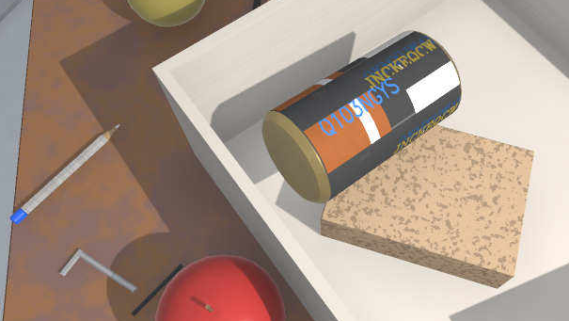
Looking at the can at (361,115) and the spot at pixel (527,144), the camera sits closer to the can at (361,115).
The real-world distance between the spot at pixel (512,161) and the can at (361,115) is approximately 4.9in.
The spot at pixel (181,105) appears at a camera distance of 12.5in.
The depth of the spot at pixel (473,72) is 17.7in.
Of the spot at pixel (3,270) and the spot at pixel (512,161), the more distant from the viewpoint is the spot at pixel (3,270).
